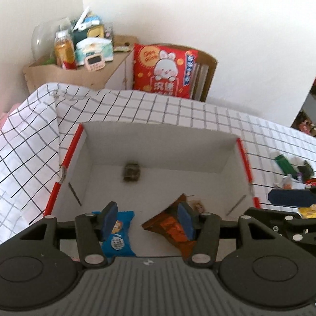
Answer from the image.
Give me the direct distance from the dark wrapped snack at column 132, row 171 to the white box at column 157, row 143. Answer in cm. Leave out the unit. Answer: 6.9
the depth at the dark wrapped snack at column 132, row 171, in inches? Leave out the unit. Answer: 12.9
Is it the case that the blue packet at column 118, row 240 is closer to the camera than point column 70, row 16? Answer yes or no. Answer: Yes.
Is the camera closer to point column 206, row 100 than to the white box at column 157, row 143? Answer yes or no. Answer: No.
